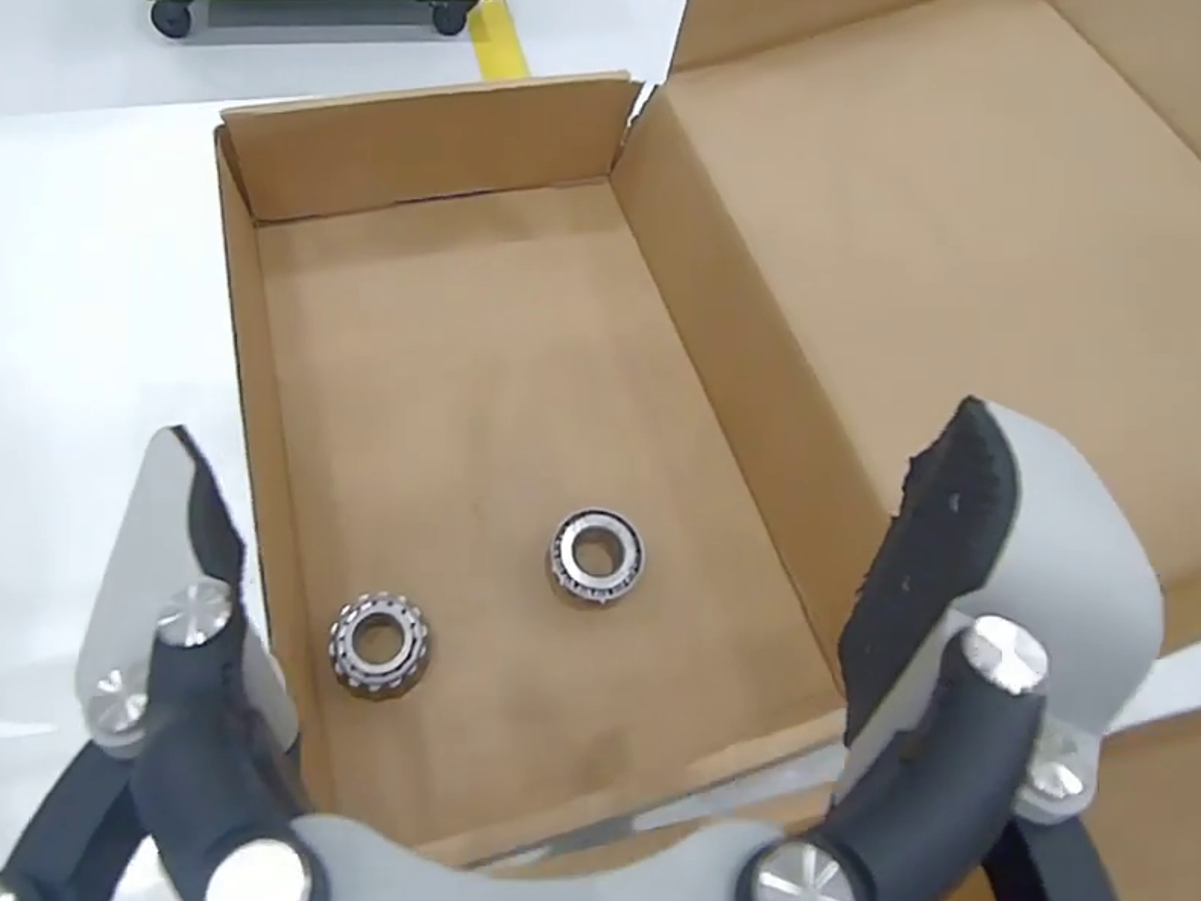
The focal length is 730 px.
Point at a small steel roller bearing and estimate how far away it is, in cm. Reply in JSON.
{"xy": [363, 676], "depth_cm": 26.1}
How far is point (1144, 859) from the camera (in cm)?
18.7
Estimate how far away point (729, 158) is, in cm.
34.4
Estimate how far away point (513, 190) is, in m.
0.408
